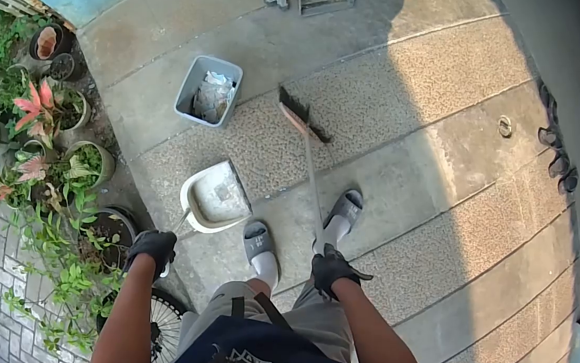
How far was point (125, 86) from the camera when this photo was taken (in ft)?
4.255

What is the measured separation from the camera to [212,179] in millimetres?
1312

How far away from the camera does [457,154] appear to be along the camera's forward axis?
4.632 feet

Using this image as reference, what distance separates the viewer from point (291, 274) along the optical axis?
1.356 metres

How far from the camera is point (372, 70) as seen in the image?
54.65 inches

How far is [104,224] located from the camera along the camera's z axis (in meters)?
1.263

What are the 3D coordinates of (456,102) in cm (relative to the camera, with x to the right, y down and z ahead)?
(82.9, -40.5, 140.6)

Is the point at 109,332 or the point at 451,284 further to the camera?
the point at 451,284

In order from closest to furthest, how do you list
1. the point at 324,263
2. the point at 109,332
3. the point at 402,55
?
the point at 109,332
the point at 324,263
the point at 402,55

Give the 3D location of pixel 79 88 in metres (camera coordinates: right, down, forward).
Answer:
(-1.052, -0.536, 1.385)

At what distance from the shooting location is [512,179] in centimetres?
143.8

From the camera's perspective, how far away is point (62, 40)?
4.153 ft

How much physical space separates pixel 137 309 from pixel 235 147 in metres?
0.993

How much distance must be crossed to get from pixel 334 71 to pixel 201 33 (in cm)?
61.7

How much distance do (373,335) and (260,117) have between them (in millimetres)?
1065

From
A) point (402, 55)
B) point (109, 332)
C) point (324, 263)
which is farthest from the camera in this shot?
point (402, 55)

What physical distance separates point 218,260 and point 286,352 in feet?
3.149

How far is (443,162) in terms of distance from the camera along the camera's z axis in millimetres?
1407

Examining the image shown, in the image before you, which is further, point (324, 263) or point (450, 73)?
point (450, 73)

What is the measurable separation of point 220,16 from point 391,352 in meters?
1.465

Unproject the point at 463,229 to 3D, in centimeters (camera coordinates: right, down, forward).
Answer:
(87.0, 19.5, 142.2)

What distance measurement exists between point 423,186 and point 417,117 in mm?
313

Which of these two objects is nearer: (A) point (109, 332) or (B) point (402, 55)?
(A) point (109, 332)
